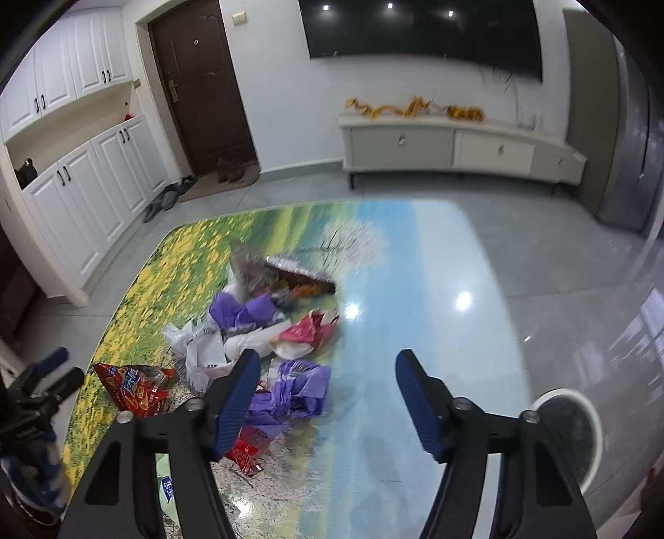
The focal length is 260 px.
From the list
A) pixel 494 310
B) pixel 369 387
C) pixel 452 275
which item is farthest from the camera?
pixel 452 275

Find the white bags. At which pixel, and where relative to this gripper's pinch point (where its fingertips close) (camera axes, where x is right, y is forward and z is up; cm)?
[207, 352], offset (-11.5, 8.8, -2.4)

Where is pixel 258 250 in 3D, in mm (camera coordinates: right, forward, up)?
(-103, 365, 57)

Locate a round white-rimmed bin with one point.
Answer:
[572, 431]

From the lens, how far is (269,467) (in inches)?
6.70

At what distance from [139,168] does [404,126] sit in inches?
83.40

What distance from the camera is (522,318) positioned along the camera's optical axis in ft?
2.307

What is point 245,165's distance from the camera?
2072mm

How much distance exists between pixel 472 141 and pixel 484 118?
0.904ft

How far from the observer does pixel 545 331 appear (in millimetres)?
648

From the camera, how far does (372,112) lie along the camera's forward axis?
3.854ft

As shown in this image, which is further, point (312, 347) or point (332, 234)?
point (332, 234)

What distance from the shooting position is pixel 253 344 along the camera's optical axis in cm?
22.8

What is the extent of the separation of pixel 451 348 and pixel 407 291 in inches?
3.24

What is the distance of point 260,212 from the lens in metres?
0.443

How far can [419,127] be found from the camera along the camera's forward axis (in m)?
1.094

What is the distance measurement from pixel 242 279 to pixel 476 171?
1557 millimetres

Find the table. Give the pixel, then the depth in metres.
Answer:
[435,290], 0.268 metres

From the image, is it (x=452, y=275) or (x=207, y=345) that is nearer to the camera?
(x=207, y=345)

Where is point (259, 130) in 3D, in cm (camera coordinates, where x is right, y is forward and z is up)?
(-45.5, 142.5, 105.4)

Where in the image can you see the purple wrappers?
[294, 389]

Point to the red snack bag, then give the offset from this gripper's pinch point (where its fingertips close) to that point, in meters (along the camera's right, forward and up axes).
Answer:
[137,389], offset (-0.197, 0.063, -0.067)
